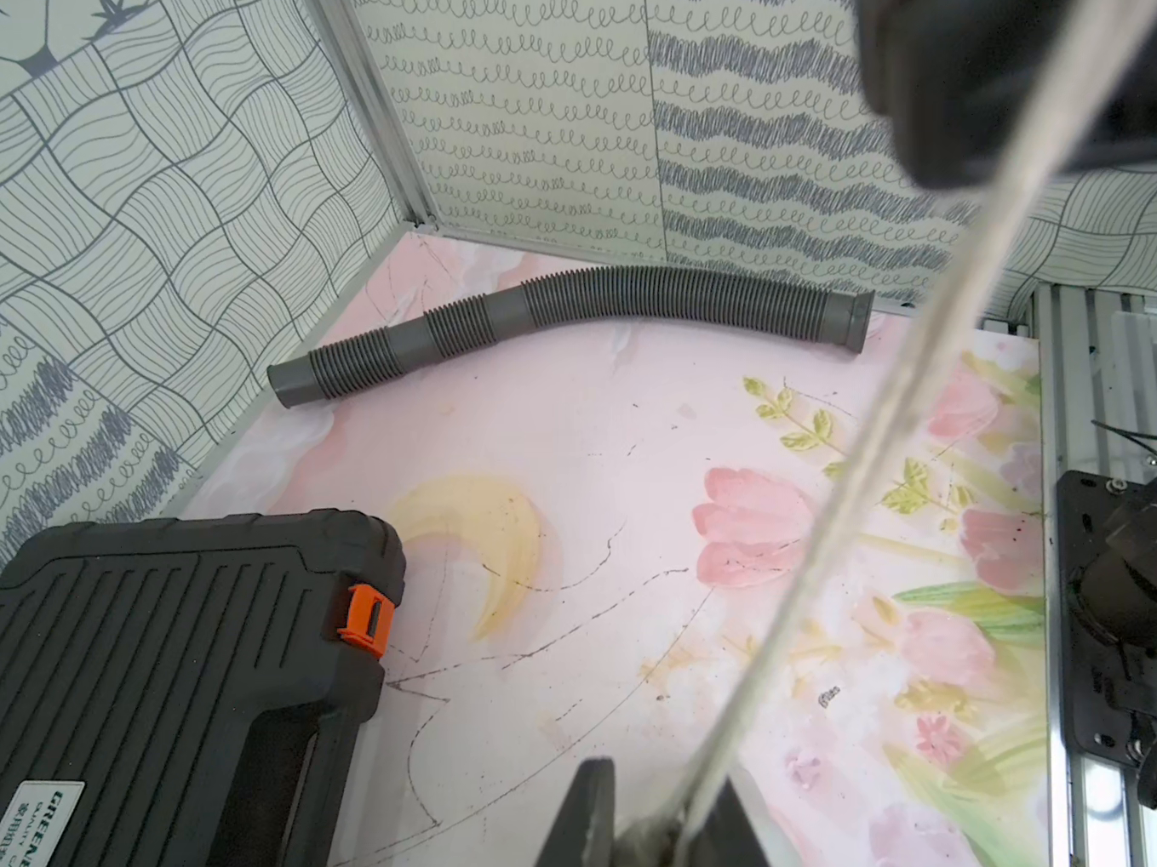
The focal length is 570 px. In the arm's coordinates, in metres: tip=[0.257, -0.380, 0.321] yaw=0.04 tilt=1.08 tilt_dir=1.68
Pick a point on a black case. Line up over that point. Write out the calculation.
Black case: pixel (152, 668)
Going straight down, the gripper lands at: (721, 860)
Gap right in the picture ≈ -0.347 m
Gap up in the picture ≈ 0.095 m
Picture right, in the arm's axes = (cos(yaw), sin(yaw)) = (cos(0.04), sin(0.04)) = (0.999, 0.040)
Picture up, in the arm's axes = (-sin(yaw), cos(yaw)) = (-0.040, 0.999)
Move = gap right × picture right + gap up × picture up = -0.347 × (0.999, 0.040) + 0.095 × (-0.040, 0.999) = (-0.350, 0.081) m
Goal = tip + move = (0.257, -0.380) + (-0.350, 0.081) = (-0.093, -0.299) m
Length of the move = √((-0.350)² + 0.081²) = 0.359 m
Lined up before moving (within 0.02 m)? 0.359 ≥ 0.02, so no
